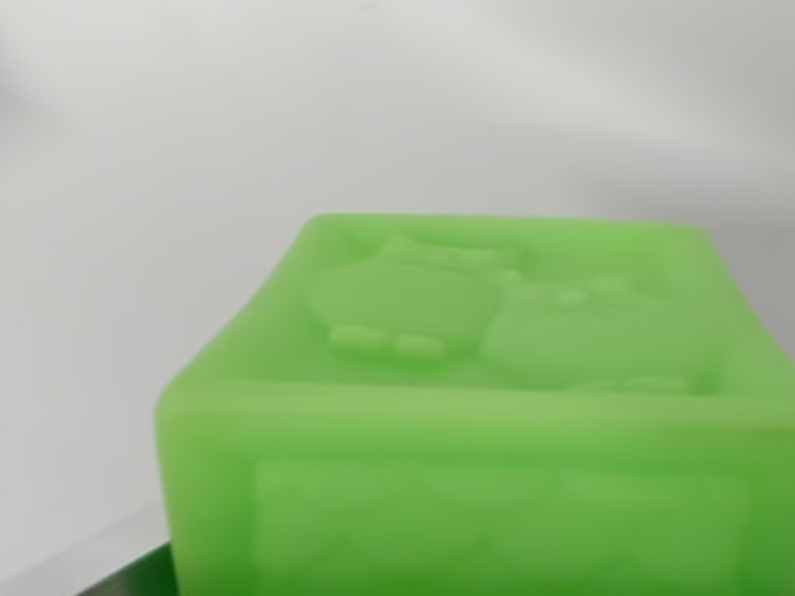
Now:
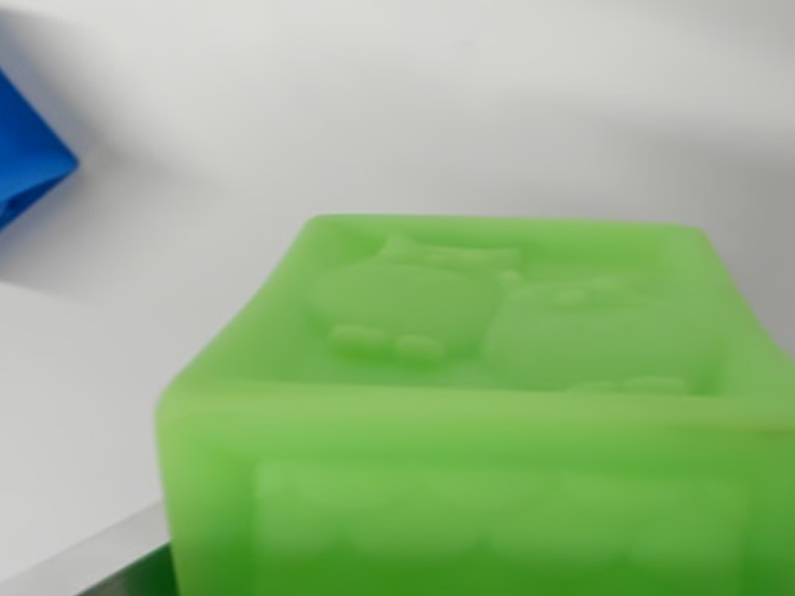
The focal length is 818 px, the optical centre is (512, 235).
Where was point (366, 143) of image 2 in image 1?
[237, 100]
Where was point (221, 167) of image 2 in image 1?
[61, 100]
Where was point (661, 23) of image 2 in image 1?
[594, 19]
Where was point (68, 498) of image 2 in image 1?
out of view
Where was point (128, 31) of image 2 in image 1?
out of view
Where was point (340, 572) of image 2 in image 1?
moved
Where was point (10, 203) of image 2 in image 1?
out of view
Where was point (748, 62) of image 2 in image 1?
[686, 80]
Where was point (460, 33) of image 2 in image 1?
out of view
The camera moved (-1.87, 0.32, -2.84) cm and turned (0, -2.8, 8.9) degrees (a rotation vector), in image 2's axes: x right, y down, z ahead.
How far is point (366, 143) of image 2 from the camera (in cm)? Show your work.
Same point in image 1: (237, 100)
Lens distortion: small
With the camera's turn undone = (237, 100) rotated by (0, 2.8, -8.9) degrees = (263, 143)
Shift in x = 263 - 366 = -103 px
Pixels from centre = 263 - 512 = -249 px
Depth = (focal length * move right - pixels from centre * move ahead) / shift = (818 * (-1.87) - (-249) * (-2.84)) / (-103) = (-1529.66 - 707.16) / (-103) = -2236.82 / (-103) = 21.7 cm
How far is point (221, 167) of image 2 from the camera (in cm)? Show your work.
Same point in image 1: (61, 100)
Lens distortion: small
With the camera's turn undone = (61, 100) rotated by (0, 2.8, -8.9) degrees = (97, 170)
Shift in x = 97 - 221 = -124 px
Pixels from centre = 97 - 512 = -415 px
Depth = (focal length * move right - pixels from centre * move ahead) / shift = (818 * (-1.87) - (-415) * (-2.84)) / (-124) = (-1529.66 - 1178.6) / (-124) = -2708.26 / (-124) = 21.8 cm
